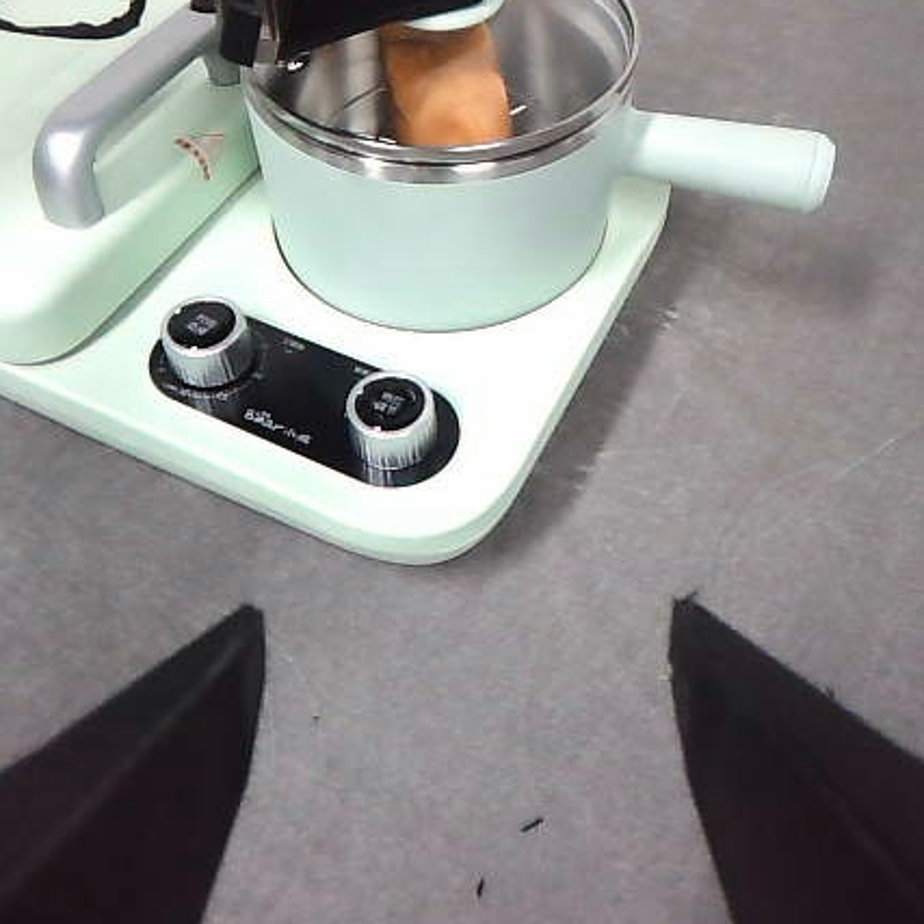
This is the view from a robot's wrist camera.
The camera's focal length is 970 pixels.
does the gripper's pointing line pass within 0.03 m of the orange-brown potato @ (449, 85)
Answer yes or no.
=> No.
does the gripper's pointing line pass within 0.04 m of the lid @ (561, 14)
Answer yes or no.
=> No.
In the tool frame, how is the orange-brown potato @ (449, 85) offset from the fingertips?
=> 0.007 m left, 0.049 m up and 0.296 m forward.
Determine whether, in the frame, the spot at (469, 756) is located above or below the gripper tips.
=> Below.
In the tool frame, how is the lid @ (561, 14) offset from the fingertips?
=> 0.041 m right, 0.075 m up and 0.341 m forward.
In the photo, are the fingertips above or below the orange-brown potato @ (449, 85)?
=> Below.
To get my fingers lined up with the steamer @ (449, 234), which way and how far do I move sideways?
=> 0.006 m left.
